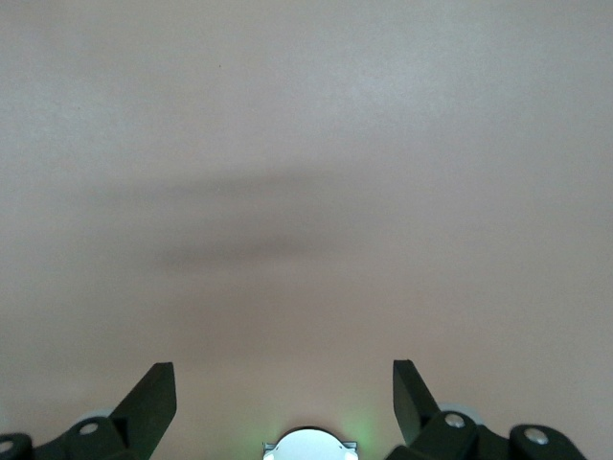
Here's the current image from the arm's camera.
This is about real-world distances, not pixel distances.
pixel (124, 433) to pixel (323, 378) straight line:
63 cm.
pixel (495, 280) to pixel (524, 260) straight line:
6 cm.
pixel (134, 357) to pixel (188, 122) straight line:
46 cm.
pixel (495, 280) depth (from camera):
63 cm.
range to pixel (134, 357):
71 cm.
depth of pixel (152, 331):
69 cm.
